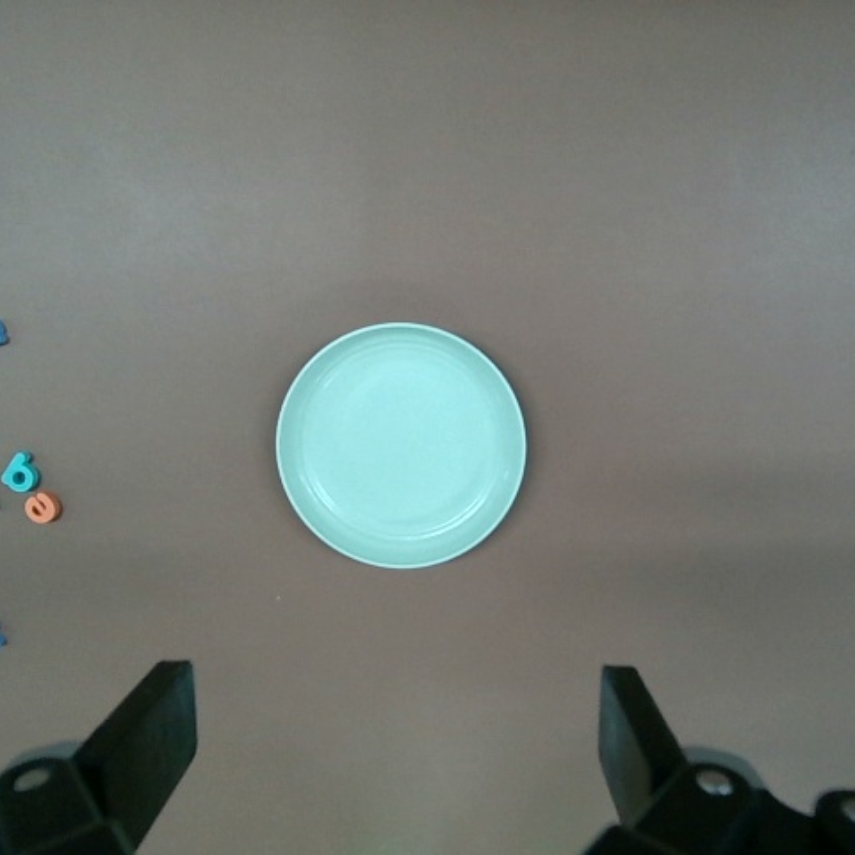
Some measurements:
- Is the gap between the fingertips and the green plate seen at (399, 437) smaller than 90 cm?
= Yes
